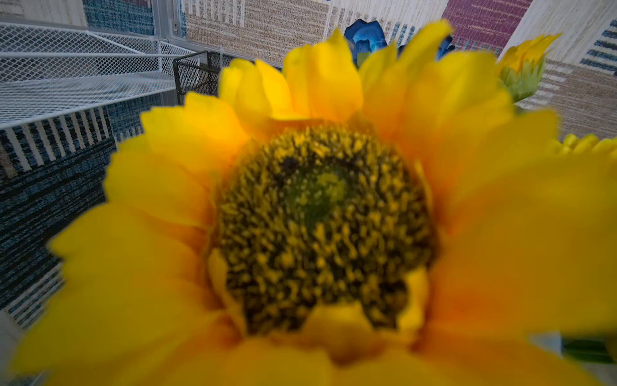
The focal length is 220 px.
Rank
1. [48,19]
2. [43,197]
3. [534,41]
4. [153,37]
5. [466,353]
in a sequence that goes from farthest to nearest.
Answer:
[153,37]
[43,197]
[48,19]
[534,41]
[466,353]

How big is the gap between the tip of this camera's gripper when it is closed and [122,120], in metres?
0.47

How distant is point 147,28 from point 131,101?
13.3 centimetres

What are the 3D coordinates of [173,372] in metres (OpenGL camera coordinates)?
(-0.033, -0.045, -0.056)

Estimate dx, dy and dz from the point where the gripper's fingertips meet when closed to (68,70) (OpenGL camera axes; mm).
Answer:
(-251, 170, -139)

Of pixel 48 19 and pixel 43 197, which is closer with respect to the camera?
pixel 48 19

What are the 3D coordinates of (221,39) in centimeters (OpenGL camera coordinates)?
(-15.8, 28.6, -44.5)

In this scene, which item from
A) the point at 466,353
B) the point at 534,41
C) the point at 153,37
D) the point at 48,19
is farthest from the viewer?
the point at 153,37

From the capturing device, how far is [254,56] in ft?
1.48

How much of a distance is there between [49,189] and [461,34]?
71.0 centimetres

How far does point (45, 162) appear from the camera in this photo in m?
0.29

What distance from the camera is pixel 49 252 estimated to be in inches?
12.36

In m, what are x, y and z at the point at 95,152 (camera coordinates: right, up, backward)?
(-0.337, 0.054, -0.357)

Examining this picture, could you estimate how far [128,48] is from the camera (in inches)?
12.97

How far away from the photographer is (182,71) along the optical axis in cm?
35.3

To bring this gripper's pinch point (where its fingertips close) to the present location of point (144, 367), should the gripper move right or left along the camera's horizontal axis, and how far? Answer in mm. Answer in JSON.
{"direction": "left", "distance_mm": 40}

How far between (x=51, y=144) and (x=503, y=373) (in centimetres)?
46.1

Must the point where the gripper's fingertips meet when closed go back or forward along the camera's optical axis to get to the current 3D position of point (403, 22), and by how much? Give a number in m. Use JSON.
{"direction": "forward", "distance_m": 0.304}

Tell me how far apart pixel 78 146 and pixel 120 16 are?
20.8cm

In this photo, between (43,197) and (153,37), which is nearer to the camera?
(43,197)

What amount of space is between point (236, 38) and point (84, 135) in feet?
1.03

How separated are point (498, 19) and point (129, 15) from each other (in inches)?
25.39

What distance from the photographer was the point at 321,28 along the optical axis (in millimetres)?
416

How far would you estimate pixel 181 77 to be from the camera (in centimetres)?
35.7

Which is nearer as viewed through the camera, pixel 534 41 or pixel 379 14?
pixel 534 41

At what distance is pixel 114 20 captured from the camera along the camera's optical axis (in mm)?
341

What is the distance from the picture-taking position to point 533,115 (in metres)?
0.06
